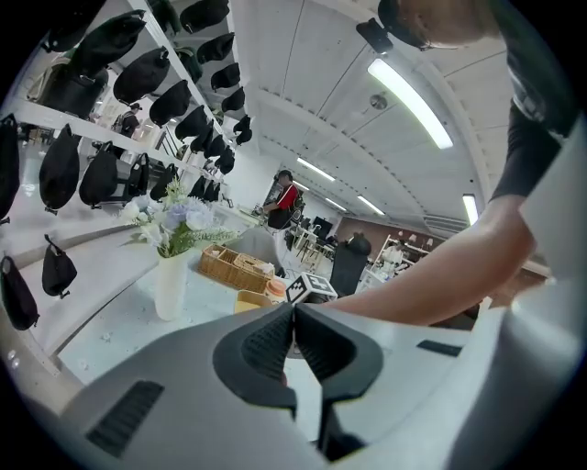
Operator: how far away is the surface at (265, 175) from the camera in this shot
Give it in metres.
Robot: approx. 5.01 metres
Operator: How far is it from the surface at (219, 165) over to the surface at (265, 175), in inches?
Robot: approx. 154 inches
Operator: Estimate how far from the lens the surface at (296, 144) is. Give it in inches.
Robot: approx. 141 inches
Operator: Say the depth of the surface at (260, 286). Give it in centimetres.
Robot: approx. 54 centimetres
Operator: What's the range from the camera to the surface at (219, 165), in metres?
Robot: approx. 1.38 metres
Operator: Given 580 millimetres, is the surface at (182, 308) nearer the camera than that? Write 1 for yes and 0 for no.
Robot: 1
